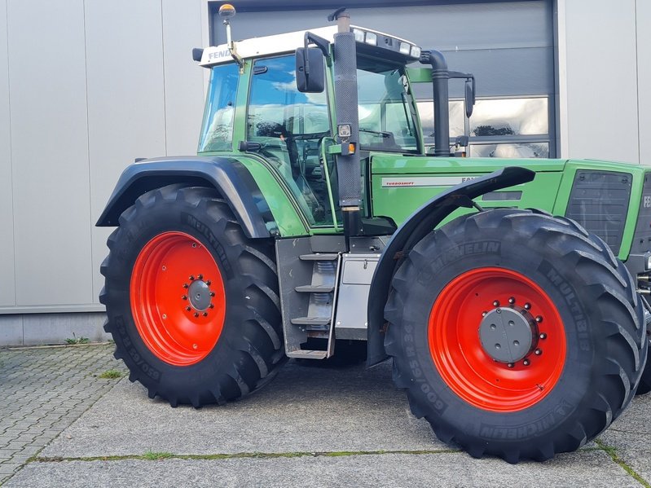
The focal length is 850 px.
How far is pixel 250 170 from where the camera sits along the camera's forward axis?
5.76 meters

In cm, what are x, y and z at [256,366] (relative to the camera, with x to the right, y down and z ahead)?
(-44, 78, 546)

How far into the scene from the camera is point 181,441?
4849 millimetres

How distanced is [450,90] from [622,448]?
5606mm

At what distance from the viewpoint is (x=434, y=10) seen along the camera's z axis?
30.2 feet

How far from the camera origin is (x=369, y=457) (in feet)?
14.4

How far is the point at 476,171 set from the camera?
17.6ft

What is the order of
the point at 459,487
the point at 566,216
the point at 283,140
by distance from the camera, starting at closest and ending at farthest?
the point at 459,487 < the point at 566,216 < the point at 283,140

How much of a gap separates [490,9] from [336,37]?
14.3ft

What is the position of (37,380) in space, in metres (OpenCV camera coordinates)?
(-2.36, 1.11, 7.01)

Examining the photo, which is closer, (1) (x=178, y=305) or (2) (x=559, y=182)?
(2) (x=559, y=182)

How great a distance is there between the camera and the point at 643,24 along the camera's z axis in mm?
8707

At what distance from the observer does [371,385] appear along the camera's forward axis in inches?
248

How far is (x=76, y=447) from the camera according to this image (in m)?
4.74

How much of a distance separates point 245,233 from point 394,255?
114 cm

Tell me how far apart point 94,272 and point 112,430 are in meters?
4.08

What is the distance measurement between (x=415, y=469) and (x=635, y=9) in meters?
6.37

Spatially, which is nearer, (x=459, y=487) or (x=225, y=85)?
(x=459, y=487)

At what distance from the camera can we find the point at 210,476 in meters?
4.16

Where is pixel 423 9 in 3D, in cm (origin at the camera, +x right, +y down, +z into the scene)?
(106, -254, 920)

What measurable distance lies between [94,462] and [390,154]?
284 cm

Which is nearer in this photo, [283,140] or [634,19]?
[283,140]

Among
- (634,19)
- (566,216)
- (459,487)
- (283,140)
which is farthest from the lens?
(634,19)
